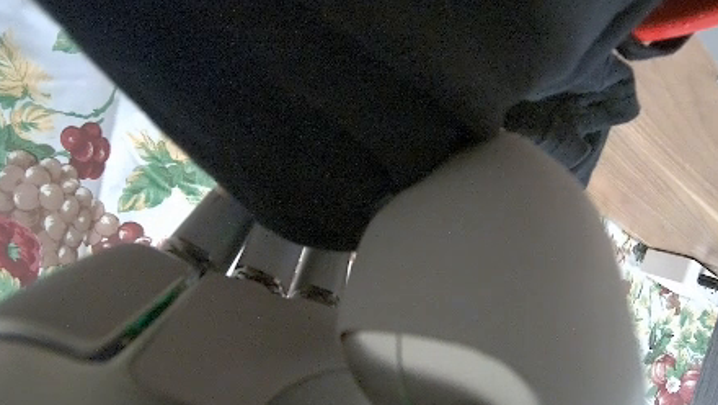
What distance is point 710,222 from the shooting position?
43.3 cm

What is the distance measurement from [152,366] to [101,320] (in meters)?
0.012

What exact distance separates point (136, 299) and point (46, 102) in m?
0.335

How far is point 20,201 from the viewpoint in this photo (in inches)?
11.83

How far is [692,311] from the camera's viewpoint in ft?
2.447

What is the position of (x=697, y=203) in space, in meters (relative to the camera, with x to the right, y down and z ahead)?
(0.382, 0.001, 0.399)

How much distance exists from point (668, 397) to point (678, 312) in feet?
0.559

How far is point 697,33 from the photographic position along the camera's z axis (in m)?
0.195

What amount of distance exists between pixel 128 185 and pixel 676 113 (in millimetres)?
438

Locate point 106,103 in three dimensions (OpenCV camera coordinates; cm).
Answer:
(-21.0, -7.6, 30.7)

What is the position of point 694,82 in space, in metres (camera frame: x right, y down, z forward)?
(0.216, -0.071, 0.229)

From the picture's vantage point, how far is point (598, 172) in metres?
0.432

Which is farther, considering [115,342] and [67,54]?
[67,54]

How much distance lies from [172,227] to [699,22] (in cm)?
36.1

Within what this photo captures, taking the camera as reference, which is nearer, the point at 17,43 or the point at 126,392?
the point at 126,392

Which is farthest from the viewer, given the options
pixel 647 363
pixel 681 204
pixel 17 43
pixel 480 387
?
pixel 647 363

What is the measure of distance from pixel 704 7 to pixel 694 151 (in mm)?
255

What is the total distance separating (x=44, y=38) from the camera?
29.9cm

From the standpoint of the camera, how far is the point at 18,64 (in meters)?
0.296

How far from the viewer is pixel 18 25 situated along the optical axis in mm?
293

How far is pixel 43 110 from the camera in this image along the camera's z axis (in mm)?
302

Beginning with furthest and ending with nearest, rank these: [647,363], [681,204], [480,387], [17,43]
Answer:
1. [647,363]
2. [681,204]
3. [17,43]
4. [480,387]

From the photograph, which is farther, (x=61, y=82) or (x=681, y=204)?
(x=681, y=204)
